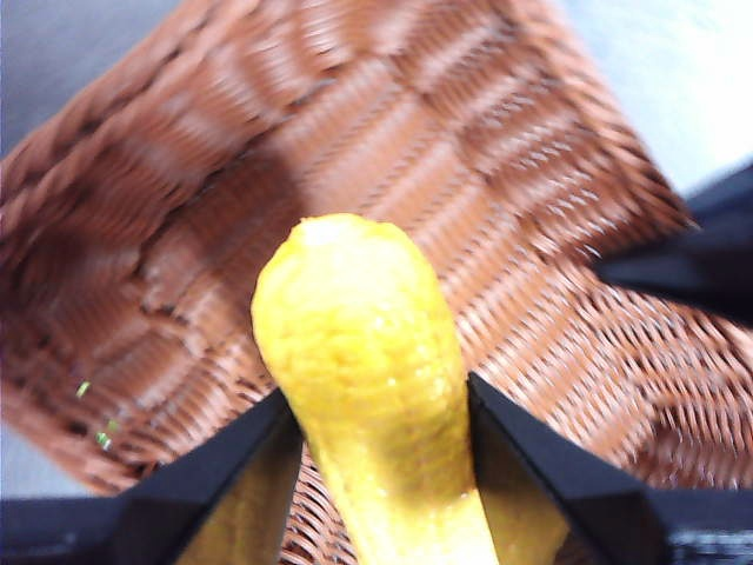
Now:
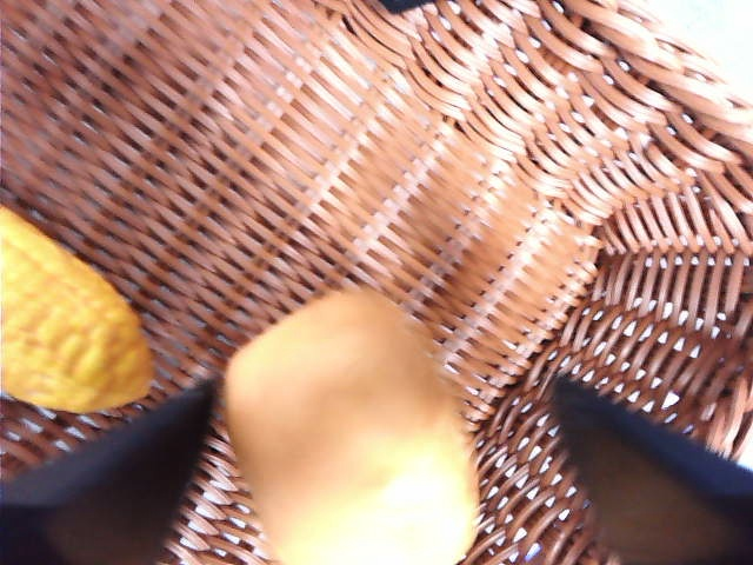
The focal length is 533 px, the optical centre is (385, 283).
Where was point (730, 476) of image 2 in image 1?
on the gripper
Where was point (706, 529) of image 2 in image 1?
on the gripper
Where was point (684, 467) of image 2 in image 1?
on the gripper
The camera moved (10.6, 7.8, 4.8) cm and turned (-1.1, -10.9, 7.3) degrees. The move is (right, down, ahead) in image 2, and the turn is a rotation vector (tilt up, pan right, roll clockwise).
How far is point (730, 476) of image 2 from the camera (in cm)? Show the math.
Same point in image 1: it moves with the camera, so can't triangulate
Depth by eye ≈ 8.1 cm
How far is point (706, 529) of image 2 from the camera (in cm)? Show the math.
Same point in image 1: it moves with the camera, so can't triangulate
Depth by eye ≈ 7.0 cm
